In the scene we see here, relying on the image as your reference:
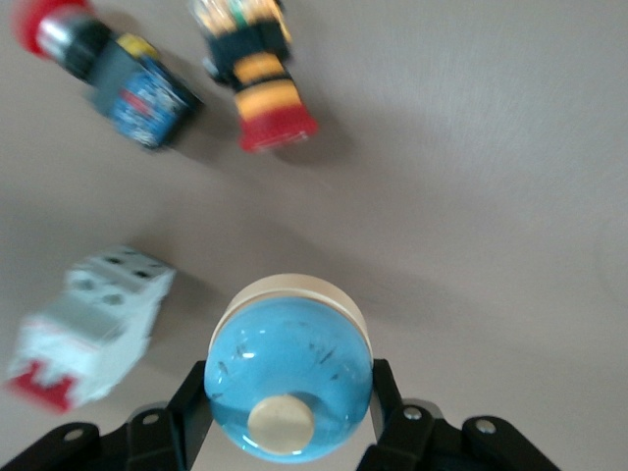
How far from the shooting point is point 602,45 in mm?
169

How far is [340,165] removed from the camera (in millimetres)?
201

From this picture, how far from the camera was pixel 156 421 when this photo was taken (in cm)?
10.9

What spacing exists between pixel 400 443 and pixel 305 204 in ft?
0.45

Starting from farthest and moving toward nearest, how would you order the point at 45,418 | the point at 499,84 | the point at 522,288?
the point at 45,418, the point at 522,288, the point at 499,84

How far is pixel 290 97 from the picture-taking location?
17.0cm

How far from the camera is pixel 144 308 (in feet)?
0.71

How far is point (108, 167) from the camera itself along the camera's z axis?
0.722 feet

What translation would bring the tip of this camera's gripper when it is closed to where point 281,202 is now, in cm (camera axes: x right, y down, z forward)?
(-0.9, -7.9, 4.8)

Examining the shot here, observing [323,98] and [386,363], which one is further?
[323,98]

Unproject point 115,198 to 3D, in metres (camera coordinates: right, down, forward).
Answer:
(-0.120, -0.023, 0.226)

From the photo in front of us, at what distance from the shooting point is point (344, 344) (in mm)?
120

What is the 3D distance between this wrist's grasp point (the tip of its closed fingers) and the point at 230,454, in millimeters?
157

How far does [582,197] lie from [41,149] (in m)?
0.30

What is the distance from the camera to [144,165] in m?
0.22

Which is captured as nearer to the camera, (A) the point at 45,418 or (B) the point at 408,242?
(B) the point at 408,242

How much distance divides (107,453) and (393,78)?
186 millimetres

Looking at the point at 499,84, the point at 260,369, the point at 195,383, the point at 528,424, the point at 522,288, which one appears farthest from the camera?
the point at 528,424

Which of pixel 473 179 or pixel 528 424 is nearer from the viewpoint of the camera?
pixel 473 179

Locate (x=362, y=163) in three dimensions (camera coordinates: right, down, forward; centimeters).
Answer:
(2.4, -3.9, 19.9)

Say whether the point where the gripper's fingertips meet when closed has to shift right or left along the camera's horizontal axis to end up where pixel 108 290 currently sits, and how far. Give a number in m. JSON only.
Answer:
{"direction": "left", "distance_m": 0.097}

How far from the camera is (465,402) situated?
23.4 centimetres

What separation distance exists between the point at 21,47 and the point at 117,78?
81mm

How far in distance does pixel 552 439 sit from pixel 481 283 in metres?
0.12

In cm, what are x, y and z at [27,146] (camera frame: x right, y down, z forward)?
(-17.1, -5.4, 22.3)

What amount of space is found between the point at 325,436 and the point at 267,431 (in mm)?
19

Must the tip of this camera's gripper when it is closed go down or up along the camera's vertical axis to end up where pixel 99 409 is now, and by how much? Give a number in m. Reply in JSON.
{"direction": "down", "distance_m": 0.068}
